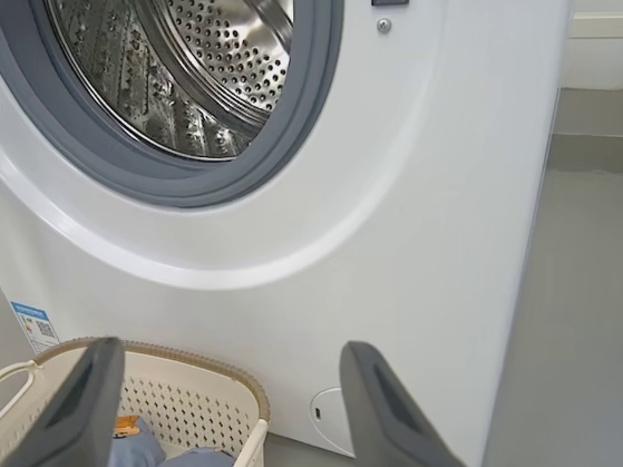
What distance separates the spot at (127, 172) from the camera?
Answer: 49 centimetres
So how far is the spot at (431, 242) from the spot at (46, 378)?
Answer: 42 centimetres
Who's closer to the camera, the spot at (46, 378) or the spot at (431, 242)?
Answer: the spot at (431, 242)
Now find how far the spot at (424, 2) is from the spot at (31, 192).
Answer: 41 centimetres
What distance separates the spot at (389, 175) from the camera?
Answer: 39 centimetres
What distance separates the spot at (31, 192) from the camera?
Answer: 53 centimetres
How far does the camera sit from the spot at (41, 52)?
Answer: 48 centimetres
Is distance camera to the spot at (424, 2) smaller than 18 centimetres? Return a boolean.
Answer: false
